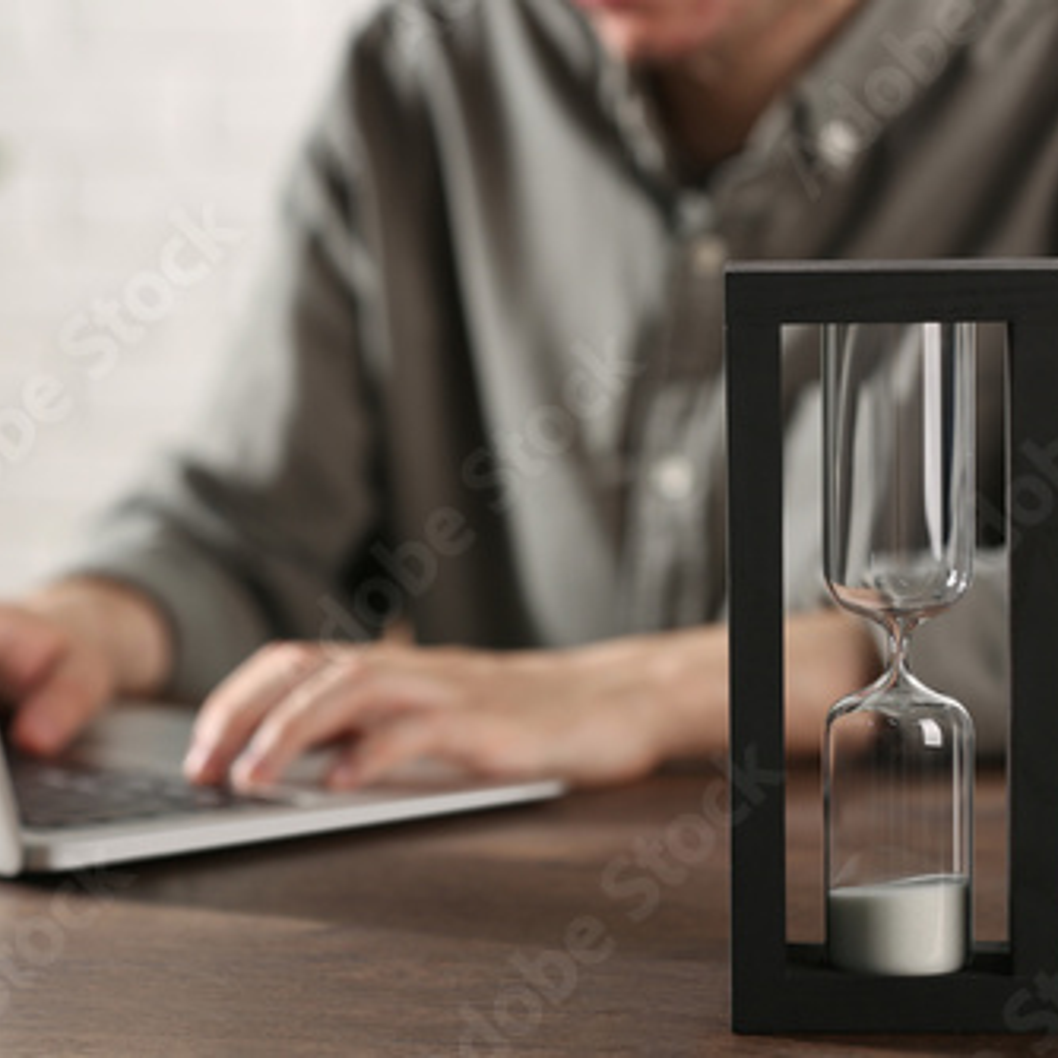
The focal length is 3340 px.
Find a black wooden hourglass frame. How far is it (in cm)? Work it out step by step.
Position in the image: (1037, 647)
Edges: (898, 1027), (904, 267)
Span in the image = √((904 - 898)² + (1027 - 267)²) = 760 px
Real span ≈ 16.5 cm
Depth = focal length · real span / span in the image = 3340 · 16.5 / 760 = 72.5 cm
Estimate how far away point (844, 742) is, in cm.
74.5
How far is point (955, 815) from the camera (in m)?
0.741
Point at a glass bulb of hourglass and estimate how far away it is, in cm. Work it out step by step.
Position in the image: (901, 590)
Edges: (894, 324), (901, 970)
Span in the image = √((901 - 894)² + (970 - 324)²) = 646 px
Real span ≈ 14.1 cm
Depth = focal length · real span / span in the image = 3340 · 14.1 / 646 = 72.9 cm
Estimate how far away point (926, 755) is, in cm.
74.1
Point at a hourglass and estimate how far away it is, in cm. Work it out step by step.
Position in the image: (898, 590)
Edges: (898, 1027), (904, 267)
Span in the image = √((904 - 898)² + (1027 - 267)²) = 760 px
Real span ≈ 16.5 cm
Depth = focal length · real span / span in the image = 3340 · 16.5 / 760 = 72.5 cm
